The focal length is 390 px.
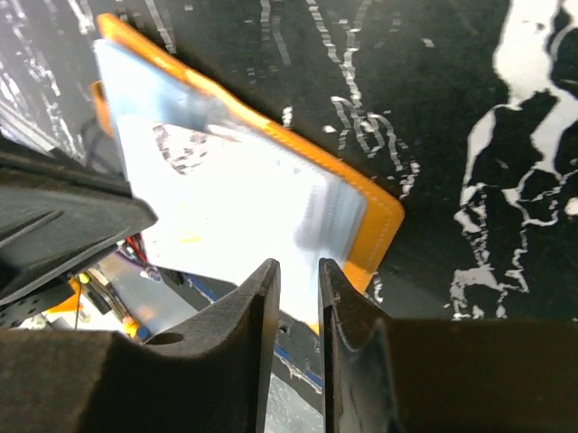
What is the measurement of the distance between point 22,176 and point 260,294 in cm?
11.4

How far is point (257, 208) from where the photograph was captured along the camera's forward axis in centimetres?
16.2

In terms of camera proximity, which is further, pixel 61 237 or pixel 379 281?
pixel 61 237

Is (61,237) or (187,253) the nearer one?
(61,237)

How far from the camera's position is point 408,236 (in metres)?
0.129

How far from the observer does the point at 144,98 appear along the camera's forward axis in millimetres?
169

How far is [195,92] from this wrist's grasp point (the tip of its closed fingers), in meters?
0.076

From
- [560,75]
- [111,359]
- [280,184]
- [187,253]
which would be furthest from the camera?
[187,253]

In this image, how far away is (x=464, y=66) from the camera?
3.38 inches

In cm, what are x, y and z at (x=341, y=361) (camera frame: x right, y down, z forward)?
(1.0, 2.7, 7.2)

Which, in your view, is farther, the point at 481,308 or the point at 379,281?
the point at 379,281

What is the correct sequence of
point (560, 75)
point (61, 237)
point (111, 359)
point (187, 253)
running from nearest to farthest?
point (111, 359) < point (560, 75) < point (61, 237) < point (187, 253)

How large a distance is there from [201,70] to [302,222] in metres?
0.072

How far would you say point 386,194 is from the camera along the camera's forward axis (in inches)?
4.88

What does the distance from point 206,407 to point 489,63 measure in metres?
0.087

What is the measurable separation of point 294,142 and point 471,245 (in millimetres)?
68

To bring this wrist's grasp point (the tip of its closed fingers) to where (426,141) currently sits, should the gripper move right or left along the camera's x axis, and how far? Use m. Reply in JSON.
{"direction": "right", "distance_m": 0.034}

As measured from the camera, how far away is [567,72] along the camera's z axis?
0.238 ft

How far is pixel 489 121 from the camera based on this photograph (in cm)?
8.9

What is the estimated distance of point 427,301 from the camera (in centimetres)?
14.1

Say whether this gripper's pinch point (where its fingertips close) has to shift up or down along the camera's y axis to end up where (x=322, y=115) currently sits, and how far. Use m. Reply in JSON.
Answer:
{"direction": "up", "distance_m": 0.052}

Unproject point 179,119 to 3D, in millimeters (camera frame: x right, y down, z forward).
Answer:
(-44, -39, 163)

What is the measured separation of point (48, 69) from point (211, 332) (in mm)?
284

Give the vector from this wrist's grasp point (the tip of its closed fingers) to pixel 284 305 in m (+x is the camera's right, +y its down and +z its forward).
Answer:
(-0.005, 0.025, 0.046)

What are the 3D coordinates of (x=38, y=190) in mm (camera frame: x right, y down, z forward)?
(-98, -10, 159)

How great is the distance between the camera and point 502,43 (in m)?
0.078

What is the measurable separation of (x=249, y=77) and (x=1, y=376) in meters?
0.123
